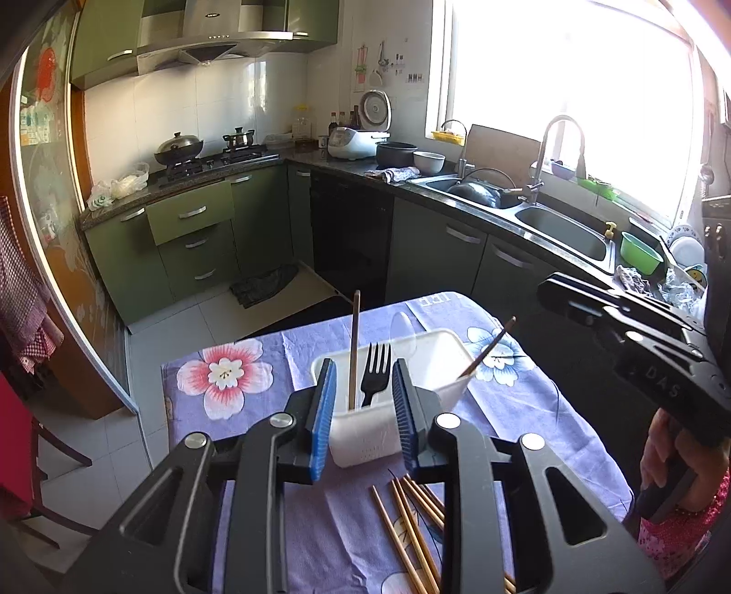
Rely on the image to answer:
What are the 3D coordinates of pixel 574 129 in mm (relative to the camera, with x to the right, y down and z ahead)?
(965, -775, 833)

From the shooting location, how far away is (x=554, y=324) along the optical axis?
27.15 inches

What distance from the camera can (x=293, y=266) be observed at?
1.957 metres

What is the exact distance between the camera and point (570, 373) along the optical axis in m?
0.681

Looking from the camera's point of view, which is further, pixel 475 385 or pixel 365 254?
pixel 365 254

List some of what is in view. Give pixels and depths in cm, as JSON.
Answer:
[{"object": "black fork", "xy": [376, 373], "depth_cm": 24.9}, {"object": "white caddy", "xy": [366, 434], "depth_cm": 24.1}, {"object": "table", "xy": [526, 411], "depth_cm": 35.8}]

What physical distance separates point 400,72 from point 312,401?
1.826m

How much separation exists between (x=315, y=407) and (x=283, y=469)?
27mm

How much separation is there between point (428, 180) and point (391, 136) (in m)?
0.713

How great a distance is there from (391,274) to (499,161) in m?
0.741

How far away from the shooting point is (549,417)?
1.131 ft

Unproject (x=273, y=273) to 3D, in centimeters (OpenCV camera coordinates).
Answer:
(-62.3, -18.0, 188.3)

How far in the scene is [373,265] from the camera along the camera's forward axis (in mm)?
1288

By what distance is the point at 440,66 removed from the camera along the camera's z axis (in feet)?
3.730

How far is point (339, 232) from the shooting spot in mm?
1395

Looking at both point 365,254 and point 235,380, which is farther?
point 365,254

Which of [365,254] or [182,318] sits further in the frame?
[182,318]

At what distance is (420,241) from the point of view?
1011 mm
